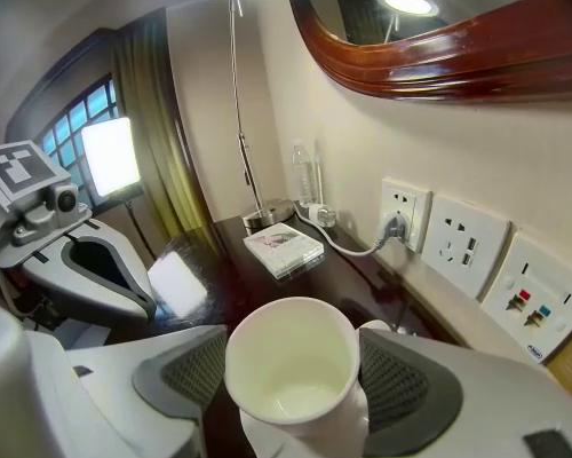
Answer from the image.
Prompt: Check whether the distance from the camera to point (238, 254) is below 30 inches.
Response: Yes

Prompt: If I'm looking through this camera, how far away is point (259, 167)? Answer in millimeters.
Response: 1171 millimeters

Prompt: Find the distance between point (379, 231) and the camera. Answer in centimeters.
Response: 23.6 centimeters

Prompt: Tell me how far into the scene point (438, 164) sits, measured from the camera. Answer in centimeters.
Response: 14.5 centimeters

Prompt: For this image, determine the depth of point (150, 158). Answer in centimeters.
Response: 103.9 centimeters

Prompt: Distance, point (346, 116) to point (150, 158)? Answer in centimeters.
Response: 135.6 centimeters

